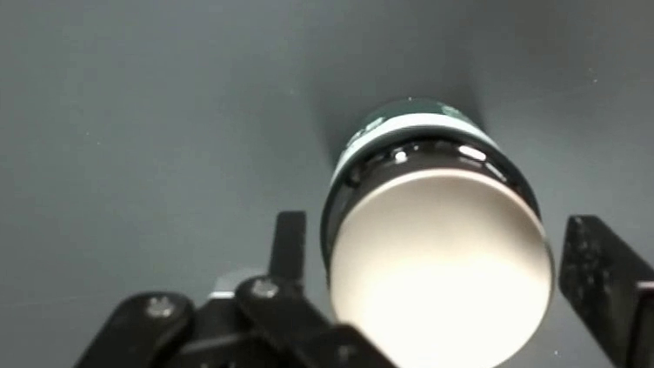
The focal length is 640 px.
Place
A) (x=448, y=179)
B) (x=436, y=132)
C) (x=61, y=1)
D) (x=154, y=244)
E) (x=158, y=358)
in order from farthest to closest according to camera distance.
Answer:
(x=154, y=244) > (x=61, y=1) > (x=436, y=132) > (x=448, y=179) > (x=158, y=358)

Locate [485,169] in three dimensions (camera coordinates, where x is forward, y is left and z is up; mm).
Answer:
(160, -40, 4)

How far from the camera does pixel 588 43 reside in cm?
25.1

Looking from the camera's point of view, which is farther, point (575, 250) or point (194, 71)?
point (194, 71)

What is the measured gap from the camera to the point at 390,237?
159 mm

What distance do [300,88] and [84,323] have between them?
15.3 centimetres

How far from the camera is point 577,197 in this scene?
268 mm

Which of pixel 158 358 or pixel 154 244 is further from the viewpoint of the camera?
pixel 154 244

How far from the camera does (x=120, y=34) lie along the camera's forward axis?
10.36 inches

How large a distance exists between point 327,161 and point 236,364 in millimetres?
163

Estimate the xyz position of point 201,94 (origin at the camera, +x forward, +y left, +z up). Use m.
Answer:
(0.268, 0.053, 0.038)

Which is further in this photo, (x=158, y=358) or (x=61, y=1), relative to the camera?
(x=61, y=1)

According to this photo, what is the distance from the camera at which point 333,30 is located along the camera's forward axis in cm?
25.7

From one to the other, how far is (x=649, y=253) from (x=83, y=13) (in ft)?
0.846

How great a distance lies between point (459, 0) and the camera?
0.250 metres

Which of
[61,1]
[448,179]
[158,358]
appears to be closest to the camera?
[158,358]

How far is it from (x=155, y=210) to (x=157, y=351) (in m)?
0.190

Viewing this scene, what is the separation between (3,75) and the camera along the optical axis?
0.271m

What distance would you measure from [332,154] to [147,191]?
0.084m

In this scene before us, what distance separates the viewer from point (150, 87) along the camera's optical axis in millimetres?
269

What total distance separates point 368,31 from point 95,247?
15.6cm

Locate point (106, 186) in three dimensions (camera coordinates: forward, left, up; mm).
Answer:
(282, 98, -1)

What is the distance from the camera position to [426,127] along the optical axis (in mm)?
182
